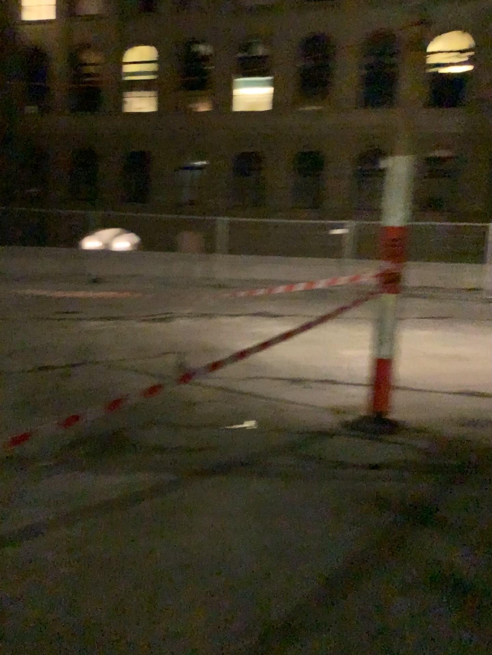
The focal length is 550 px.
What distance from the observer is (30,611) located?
2.01 m

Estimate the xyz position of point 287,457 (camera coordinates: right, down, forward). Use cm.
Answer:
(27, 87, 344)

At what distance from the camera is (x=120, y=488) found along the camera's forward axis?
300cm

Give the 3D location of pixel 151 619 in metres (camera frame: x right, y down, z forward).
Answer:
(-0.34, 1.09, 1.98)

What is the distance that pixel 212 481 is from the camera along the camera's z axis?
3.11 metres

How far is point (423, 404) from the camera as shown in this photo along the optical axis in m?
4.61

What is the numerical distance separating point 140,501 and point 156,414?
1.38 m

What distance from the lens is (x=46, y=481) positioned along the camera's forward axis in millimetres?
3084

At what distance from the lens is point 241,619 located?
198 centimetres

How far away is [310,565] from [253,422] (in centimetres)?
180

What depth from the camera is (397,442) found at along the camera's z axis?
12.3 ft

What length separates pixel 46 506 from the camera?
280cm

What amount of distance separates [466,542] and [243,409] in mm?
2148

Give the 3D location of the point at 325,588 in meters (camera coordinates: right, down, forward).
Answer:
(0.32, 1.06, 2.16)

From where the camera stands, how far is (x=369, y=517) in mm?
2725

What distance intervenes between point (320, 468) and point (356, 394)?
162cm

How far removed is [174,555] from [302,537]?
59cm
